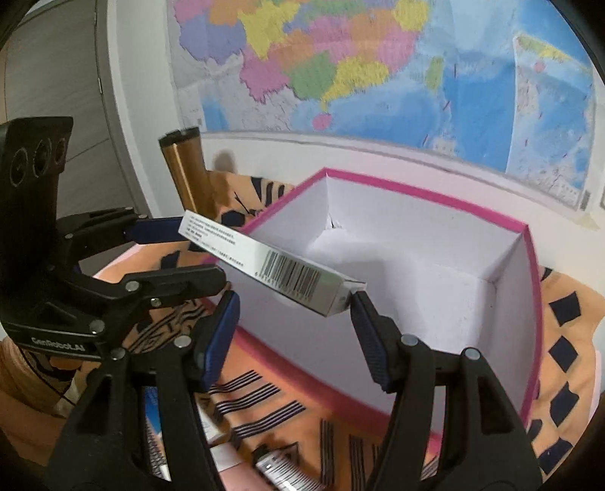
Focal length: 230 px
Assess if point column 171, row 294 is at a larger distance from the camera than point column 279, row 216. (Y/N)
N

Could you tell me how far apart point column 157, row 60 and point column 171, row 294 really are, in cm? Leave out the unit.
84.1

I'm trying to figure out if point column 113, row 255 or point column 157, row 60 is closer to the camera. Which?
point column 157, row 60

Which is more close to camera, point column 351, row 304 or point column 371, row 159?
point column 351, row 304

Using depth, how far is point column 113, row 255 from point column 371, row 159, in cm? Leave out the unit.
147.9

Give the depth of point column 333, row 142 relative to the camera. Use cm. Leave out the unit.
33.5

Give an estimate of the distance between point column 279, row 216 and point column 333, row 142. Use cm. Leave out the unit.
15.8

